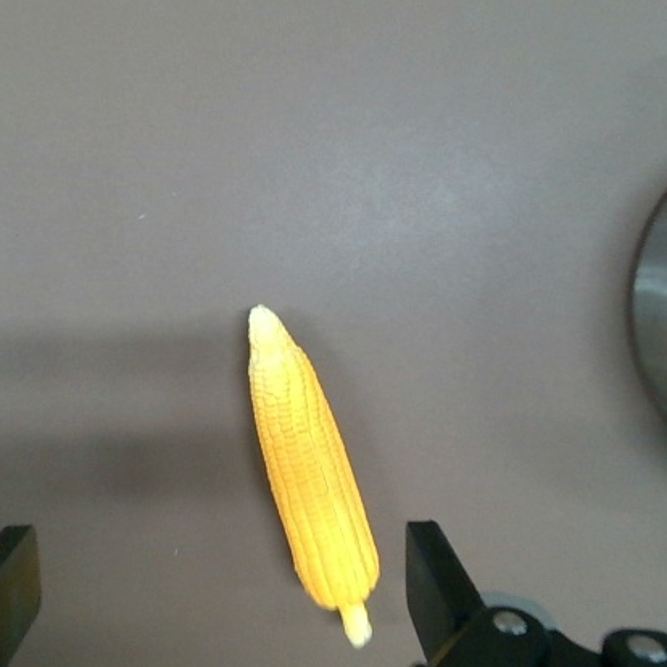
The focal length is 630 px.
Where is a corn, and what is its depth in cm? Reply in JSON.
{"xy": [313, 484], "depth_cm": 33.5}
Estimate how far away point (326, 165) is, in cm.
37.0
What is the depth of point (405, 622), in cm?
38.5
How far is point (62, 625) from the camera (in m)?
0.389
